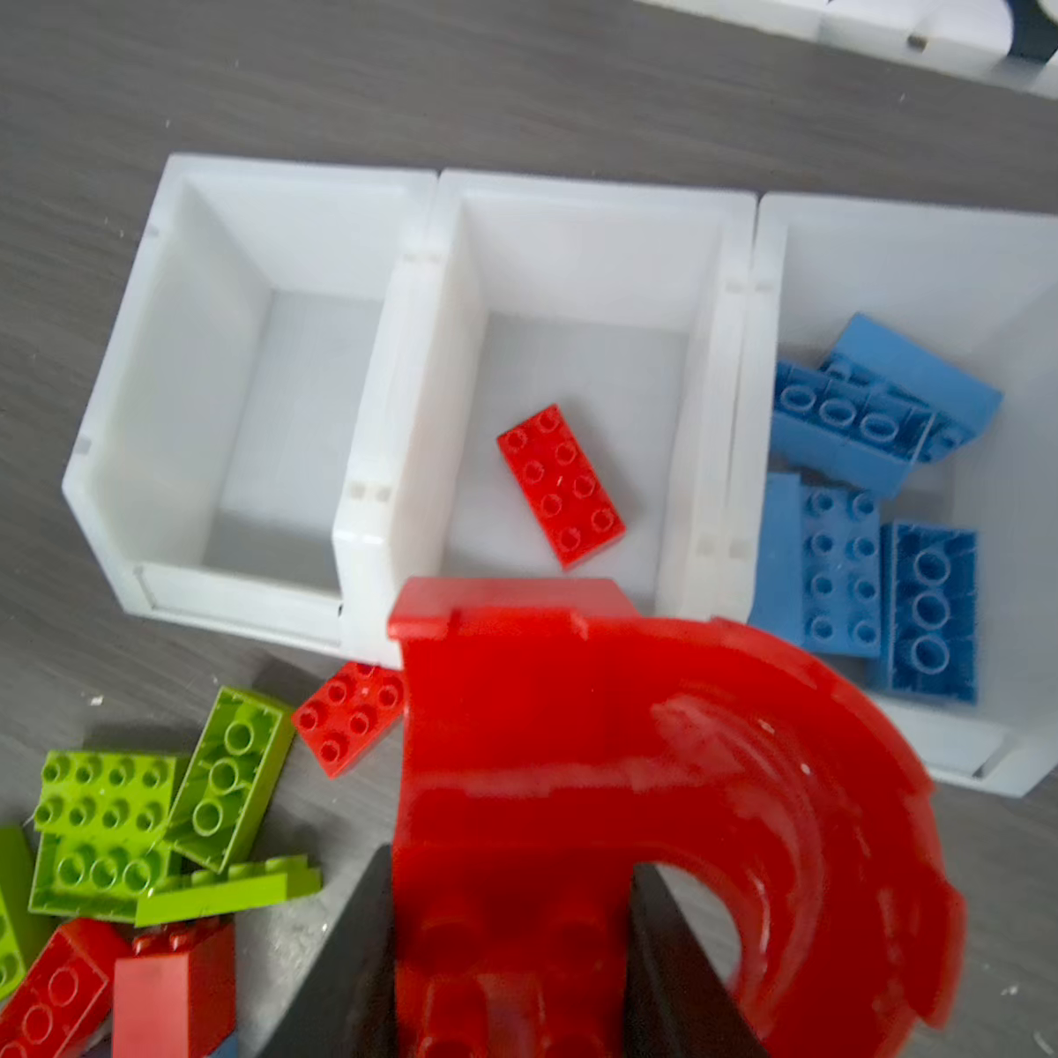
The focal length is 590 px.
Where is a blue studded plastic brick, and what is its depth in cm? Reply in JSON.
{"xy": [927, 666], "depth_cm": 22.9}
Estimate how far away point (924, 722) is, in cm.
20.4
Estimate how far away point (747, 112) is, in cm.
31.7
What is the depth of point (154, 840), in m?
0.253
